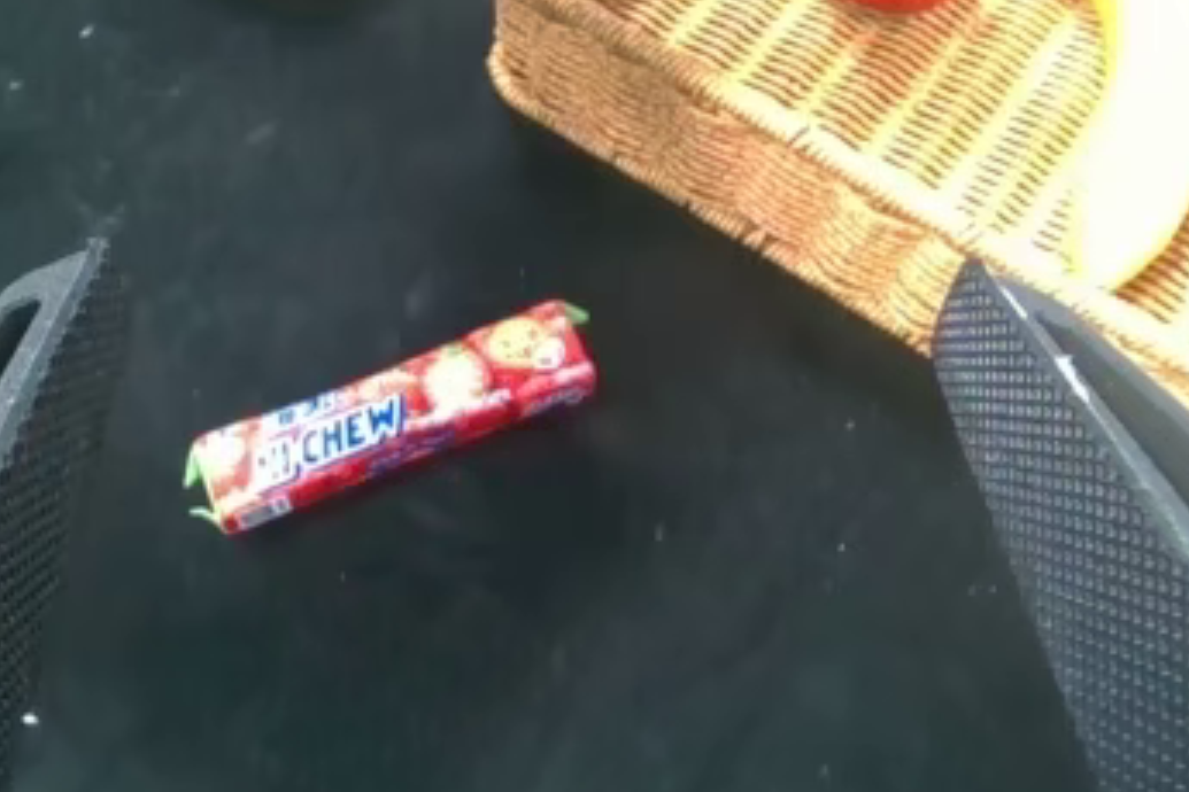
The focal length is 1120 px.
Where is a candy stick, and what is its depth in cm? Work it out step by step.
Position in the image: (384, 414)
Edge pixels: (204, 491), (587, 344)
Size in pixels = sqrt((587 - 204)^2 + (491 - 344)^2) = 410 px
Real size: about 12.8 cm
Depth = focal length * real size / size in pixels = 1120 * 12.8 / 410 = 35.0 cm
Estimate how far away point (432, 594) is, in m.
0.34
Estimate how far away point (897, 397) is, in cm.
36.6
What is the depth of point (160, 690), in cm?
33.3
